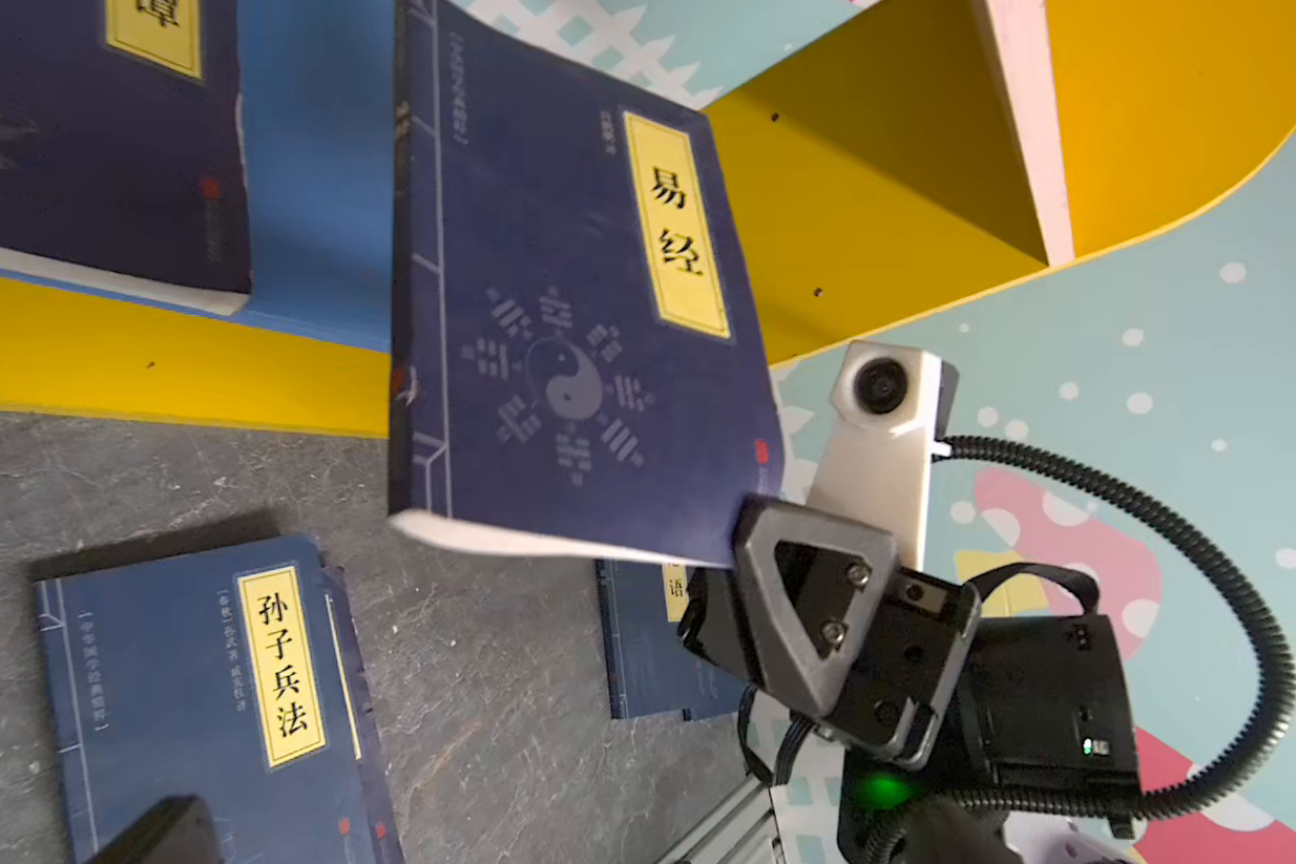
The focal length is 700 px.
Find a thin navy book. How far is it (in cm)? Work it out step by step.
Location: (201, 652)
Opposite edges: (68, 826), (383, 763)
Size in the image = sqrt((383 - 68)^2 + (826 - 763)^2) = 321 px
Real size: about 15.8 cm
Depth = focal length * real size / size in the image = 700 * 15.8 / 321 = 34.5 cm
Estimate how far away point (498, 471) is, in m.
0.17
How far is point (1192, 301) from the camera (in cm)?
60.8
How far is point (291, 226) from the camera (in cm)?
30.2
